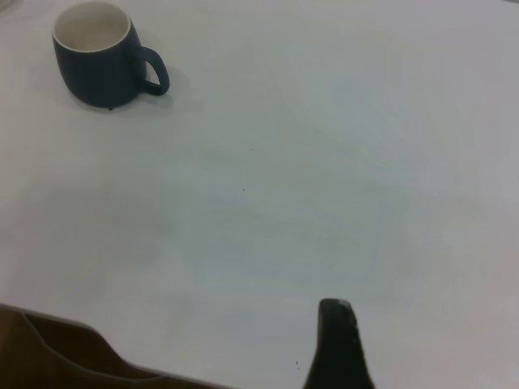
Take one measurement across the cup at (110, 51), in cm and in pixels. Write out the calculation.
True size ~ 9.3 cm
Edges: (58, 67), (140, 43)
Size in pixels = sqrt((140 - 58)**2 + (67 - 43)**2) = 85 px
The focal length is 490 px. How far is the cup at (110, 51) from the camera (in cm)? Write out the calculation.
Distance = focal length * true size / size in pixels = 490 * 9.3 / 85 = 53.6 cm
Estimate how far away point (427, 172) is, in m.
0.548
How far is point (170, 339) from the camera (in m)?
0.453
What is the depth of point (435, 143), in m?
0.567
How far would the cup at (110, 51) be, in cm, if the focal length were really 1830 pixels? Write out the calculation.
Distance = focal length * true size / size in pixels = 1830 * 9.3 / 85 = 200.2 cm
